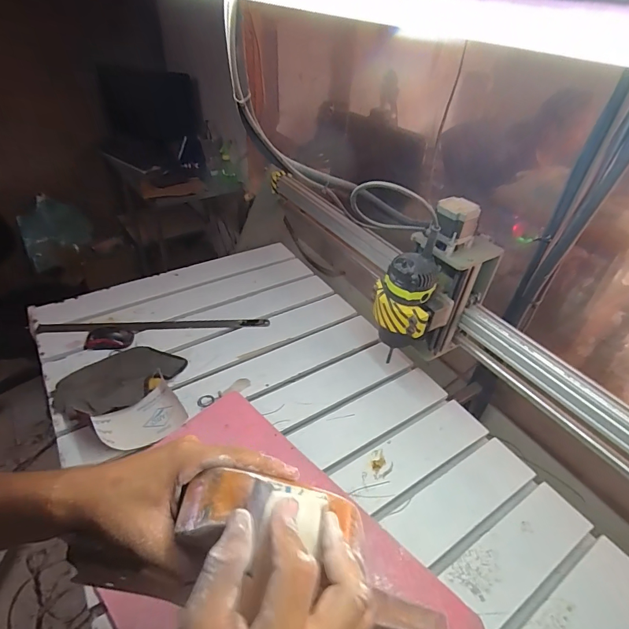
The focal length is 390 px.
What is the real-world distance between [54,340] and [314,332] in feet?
1.934

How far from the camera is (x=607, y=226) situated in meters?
0.815

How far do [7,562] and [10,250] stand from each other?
116.6 centimetres

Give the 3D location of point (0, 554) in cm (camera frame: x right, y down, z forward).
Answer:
(-98.1, 75.1, 122.3)

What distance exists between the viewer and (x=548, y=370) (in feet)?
2.000

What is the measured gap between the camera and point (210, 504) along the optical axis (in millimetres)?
264

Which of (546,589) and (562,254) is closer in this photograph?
(546,589)

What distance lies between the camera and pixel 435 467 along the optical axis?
699 mm

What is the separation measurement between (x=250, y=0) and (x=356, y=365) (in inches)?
26.36

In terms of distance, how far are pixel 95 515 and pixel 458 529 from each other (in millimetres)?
554

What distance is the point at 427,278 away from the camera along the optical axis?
615 mm

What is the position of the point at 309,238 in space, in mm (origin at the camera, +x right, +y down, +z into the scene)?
(-18, -243, 1249)

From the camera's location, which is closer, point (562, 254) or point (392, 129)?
point (562, 254)

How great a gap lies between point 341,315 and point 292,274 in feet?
0.701

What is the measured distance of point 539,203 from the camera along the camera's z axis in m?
0.981

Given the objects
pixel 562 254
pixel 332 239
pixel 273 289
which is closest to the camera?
pixel 562 254

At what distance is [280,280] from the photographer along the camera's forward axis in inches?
42.94

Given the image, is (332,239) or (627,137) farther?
(332,239)

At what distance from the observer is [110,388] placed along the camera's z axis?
745 millimetres

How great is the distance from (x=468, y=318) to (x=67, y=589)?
1370 mm

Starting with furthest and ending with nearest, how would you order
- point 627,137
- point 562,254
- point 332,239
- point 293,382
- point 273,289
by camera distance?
point 332,239
point 273,289
point 293,382
point 562,254
point 627,137

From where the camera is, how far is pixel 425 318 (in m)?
0.633

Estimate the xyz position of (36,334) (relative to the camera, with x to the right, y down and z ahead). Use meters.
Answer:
(-0.628, 0.045, 0.884)
